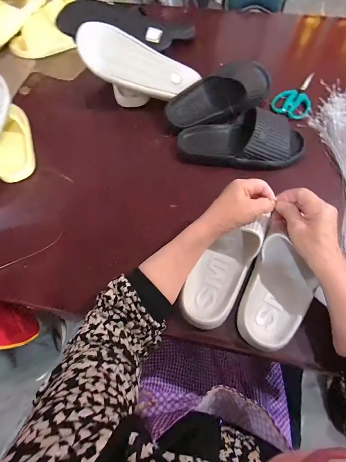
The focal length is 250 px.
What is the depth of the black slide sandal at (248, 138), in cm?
52.0
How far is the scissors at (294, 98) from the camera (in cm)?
60.6
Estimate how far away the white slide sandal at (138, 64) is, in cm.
59.7
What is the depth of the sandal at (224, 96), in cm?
56.1
